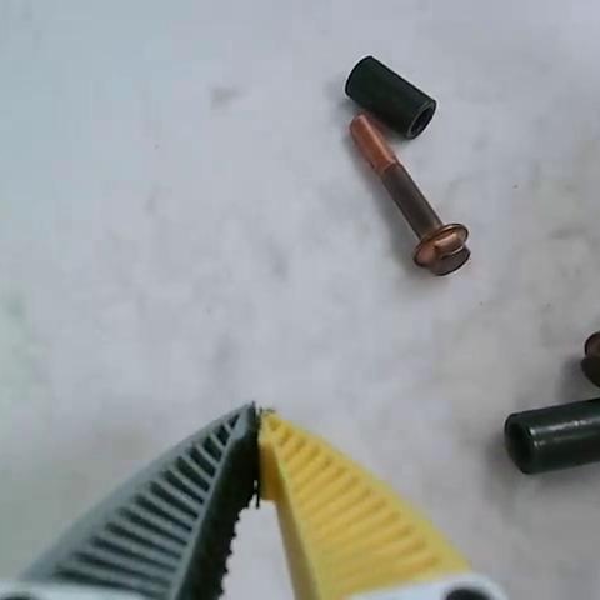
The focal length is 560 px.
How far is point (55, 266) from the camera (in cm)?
22.0
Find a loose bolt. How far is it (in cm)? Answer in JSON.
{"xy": [408, 193], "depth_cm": 22.1}
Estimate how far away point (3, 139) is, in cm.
24.8
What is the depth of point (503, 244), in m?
0.223
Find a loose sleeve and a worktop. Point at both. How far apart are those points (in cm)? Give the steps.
Loose sleeve: pixel (391, 95), depth: about 23.9 cm
Worktop: pixel (81, 188), depth: about 23.5 cm
Gap in the image plane: about 13.6 cm
Depth gap = 23.9 - 23.5 = 0.4 cm
Straight-line distance = sqrt(gap in the image plane^2 + depth gap^2) = sqrt(13.6^2 + 0.4^2) = 13.6 cm
